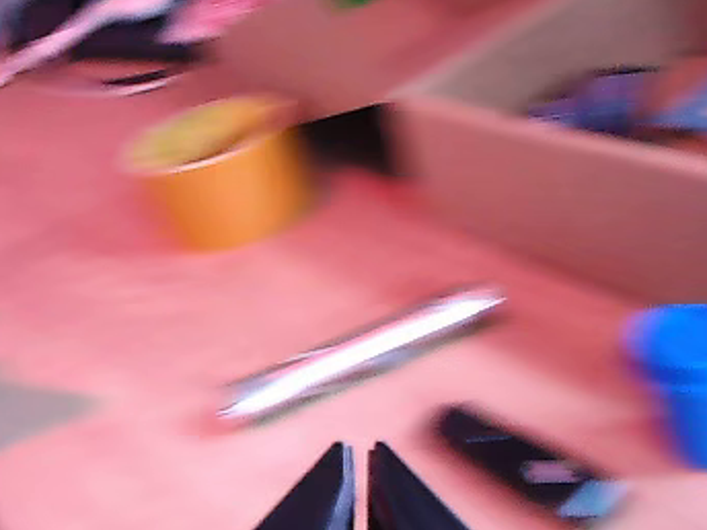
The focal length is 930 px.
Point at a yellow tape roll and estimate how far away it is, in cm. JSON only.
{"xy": [222, 169], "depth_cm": 45.5}
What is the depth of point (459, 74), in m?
0.431
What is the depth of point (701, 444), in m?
0.275
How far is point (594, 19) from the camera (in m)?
0.474
